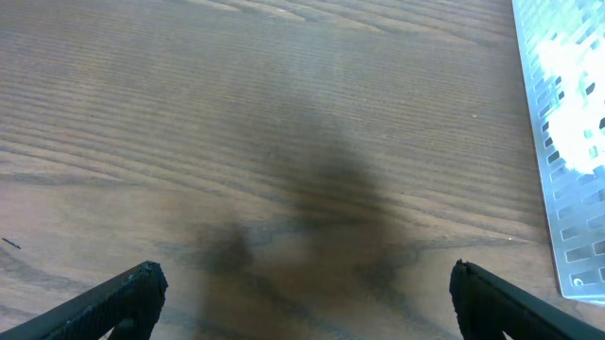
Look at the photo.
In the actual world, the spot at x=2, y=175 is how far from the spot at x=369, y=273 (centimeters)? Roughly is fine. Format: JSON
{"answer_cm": 24}
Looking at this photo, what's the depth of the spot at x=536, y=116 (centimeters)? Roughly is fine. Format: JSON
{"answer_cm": 24}
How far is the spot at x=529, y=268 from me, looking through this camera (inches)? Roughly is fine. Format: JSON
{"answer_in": 8}
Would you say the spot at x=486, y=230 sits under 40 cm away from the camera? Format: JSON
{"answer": true}
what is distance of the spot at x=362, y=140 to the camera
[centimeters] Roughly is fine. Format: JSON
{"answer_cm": 23}
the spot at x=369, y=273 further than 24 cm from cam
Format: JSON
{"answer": false}
